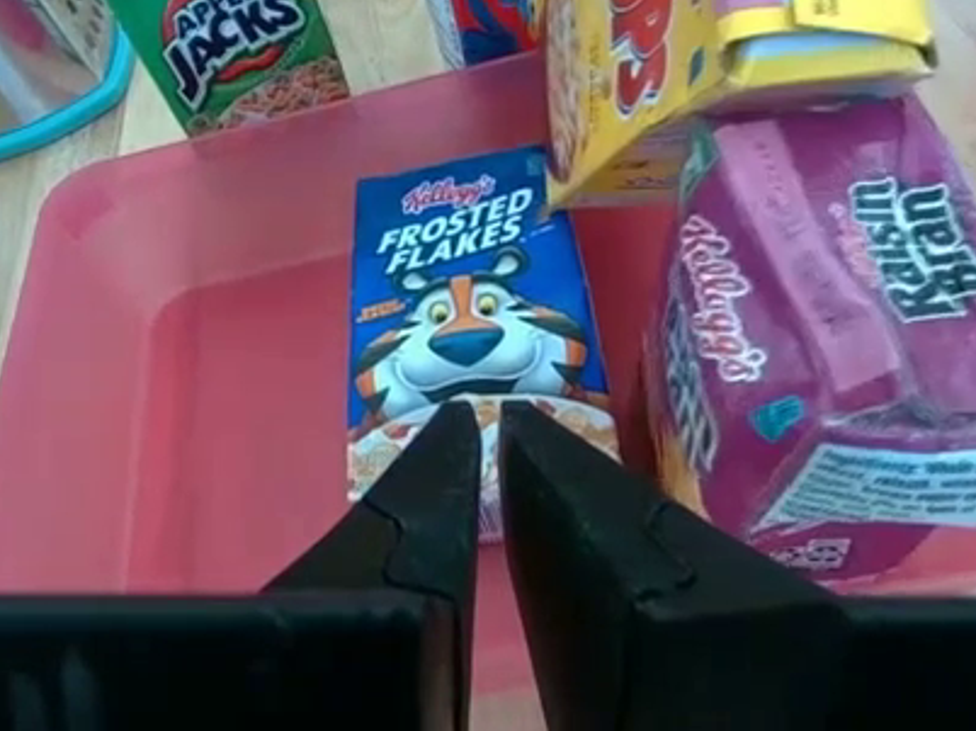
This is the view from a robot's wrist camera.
With the pink bag-box at (161,479) as the reference, is the yellow box at (732,1) to its left or right in the image?

Right

Looking from the pink bag-box at (161,479) in the image, is the yellow box at (732,1) up or down?

Up

Moving the magenta Raisin Bran box at (867,399) toward the pink bag-box at (161,479): is that a move to the left or to the right in this view?

Left

With respect to the picture, does the magenta Raisin Bran box at (867,399) head down or up to reach the yellow box at (732,1)?

Up

